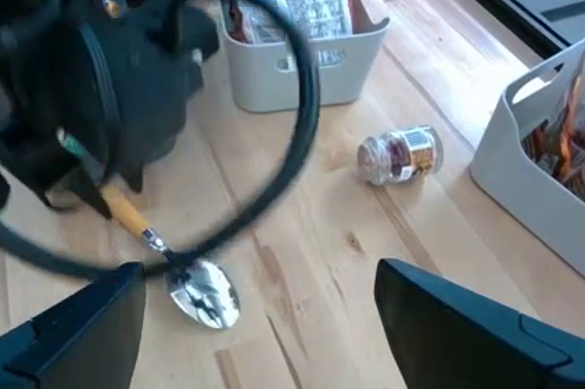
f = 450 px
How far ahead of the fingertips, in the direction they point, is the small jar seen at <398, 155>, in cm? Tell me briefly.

About 24.4 centimeters, forward only.

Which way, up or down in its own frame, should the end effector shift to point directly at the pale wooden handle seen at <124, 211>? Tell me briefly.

It's down in the gripper's frame.

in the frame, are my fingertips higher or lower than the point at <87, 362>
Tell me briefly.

In the frame, the fingertips appear higher than the point at <87, 362>.

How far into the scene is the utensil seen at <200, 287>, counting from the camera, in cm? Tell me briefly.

The camera is 31.7 centimeters from the utensil seen at <200, 287>.

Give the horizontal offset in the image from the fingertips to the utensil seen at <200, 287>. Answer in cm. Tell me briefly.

Best guess: 3.0 centimeters left.

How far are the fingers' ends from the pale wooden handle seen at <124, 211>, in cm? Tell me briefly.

About 26.7 centimeters.

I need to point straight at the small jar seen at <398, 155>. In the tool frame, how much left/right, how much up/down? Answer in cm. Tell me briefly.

Shift 12.0 centimeters right and 2.7 centimeters down.

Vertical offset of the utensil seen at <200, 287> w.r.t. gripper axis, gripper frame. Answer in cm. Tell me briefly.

10.7 centimeters down in the tool frame.

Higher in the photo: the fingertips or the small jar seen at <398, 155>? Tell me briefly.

In the photo, the small jar seen at <398, 155> appears higher than the fingertips.

